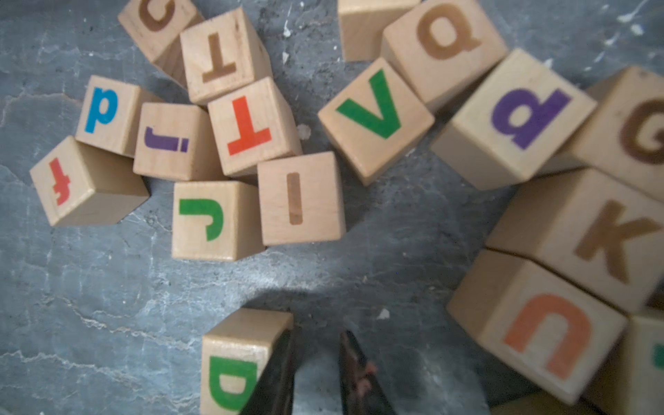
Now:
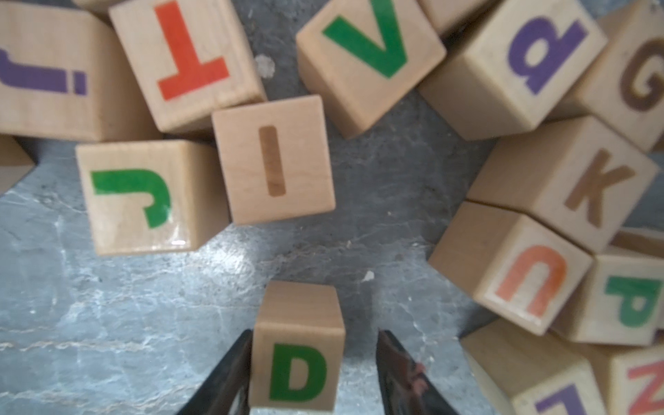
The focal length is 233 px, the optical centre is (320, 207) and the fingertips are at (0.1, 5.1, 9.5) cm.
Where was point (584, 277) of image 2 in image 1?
[620, 340]
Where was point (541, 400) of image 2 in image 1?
out of view
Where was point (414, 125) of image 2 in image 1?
[427, 175]
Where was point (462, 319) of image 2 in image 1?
[492, 382]
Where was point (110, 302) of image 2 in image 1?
[172, 303]
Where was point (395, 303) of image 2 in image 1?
[411, 348]
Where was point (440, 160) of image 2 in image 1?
[454, 208]
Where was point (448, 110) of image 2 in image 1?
[455, 164]
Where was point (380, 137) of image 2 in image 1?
[395, 185]
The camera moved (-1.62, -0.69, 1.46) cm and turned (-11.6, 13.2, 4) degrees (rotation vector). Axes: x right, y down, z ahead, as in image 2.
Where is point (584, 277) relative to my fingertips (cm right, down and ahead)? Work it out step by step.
Match in image 1: (620, 340)
Lens distortion: small
Corrected for the turn = (620, 340) rotated by (11.6, -13.2, -4) degrees = (499, 250)
Parallax in x = 499 - 584 = -85 px
Pixels from centre = 499 - 320 = 179 px
Depth = (focal length × move right - pixels from centre × move ahead) / parallax = (233 × (-1.62) - 179 × 1.46) / (-85) = (-377.46 - 261.34) / (-85) = -638.8 / (-85) = 7.5 cm
Right of the camera ≈ 8.5 cm
Down from the camera ≈ 2.1 cm
Offset = (right, down, depth) - fingertips = (8.5, 2.1, 7.5) - (0.1, 5.1, 9.5) = (8.4, -3.0, -2.0) cm
Is that point where the fingertips would close? no
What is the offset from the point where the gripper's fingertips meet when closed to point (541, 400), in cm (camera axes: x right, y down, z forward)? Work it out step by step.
Match in image 1: out of view, so can't triangulate
Estimated depth ≈ 8.2 cm
Right of the camera ≈ 7.8 cm
Down from the camera ≈ 6.3 cm
Offset = (right, down, depth) - fingertips = (7.8, 6.3, 8.2) - (0.1, 5.1, 9.5) = (7.7, 1.2, -1.3) cm
Is that point where the fingertips would close? no
